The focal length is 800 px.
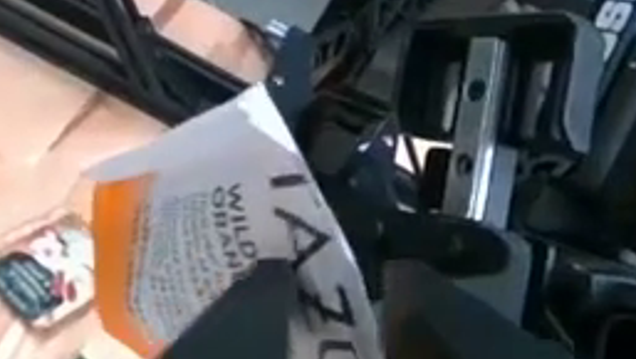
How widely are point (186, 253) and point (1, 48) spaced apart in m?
0.51

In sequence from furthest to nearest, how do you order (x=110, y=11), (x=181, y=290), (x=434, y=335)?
1. (x=110, y=11)
2. (x=181, y=290)
3. (x=434, y=335)

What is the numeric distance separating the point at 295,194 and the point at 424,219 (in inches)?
4.16

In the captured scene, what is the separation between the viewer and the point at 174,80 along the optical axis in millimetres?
609

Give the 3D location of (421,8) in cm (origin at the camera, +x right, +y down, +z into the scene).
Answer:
(6.3, -10.6, 49.7)

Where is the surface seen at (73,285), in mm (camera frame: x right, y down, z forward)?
(-143, 62, 460)

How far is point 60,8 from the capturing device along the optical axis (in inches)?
24.13

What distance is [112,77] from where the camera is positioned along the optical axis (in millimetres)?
592

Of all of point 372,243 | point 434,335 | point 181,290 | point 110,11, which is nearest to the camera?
point 434,335

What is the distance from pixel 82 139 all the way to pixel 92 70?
0.222 feet

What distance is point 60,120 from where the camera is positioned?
55.3 centimetres

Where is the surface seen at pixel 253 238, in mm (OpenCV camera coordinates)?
(-9, 8, 111)

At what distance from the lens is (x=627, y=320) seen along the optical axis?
201 millimetres

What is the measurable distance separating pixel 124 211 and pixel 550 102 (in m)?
0.12

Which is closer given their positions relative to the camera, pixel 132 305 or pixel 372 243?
pixel 132 305

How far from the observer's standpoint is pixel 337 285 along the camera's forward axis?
0.10 meters

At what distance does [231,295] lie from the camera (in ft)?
0.30

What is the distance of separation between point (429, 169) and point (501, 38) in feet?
0.14

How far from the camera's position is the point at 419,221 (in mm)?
208

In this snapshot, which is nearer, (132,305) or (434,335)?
(434,335)

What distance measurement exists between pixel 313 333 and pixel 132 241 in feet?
0.12

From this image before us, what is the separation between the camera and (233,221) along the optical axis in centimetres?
11.3
